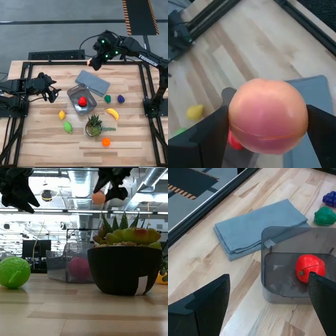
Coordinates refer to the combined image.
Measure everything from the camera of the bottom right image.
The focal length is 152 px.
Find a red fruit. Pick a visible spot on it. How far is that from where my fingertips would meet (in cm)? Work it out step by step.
Where the fingertips would meet: at (268, 280), depth ≈ 11.0 cm
Red fruit: at (310, 267), depth ≈ 29.2 cm
Ahead = object depth − fingertip depth = 29.2 − 11.0 = 18.2 cm
Right of the fingertips ≈ 9.9 cm
Down from the fingertips ≈ 0.7 cm
Total distance = √(ahead² + right² + down²) = √(18.2² + 9.9² + 0.7²) = 20.7 cm
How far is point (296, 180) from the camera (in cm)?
54.0
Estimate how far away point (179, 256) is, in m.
0.358
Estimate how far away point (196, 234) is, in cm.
39.7
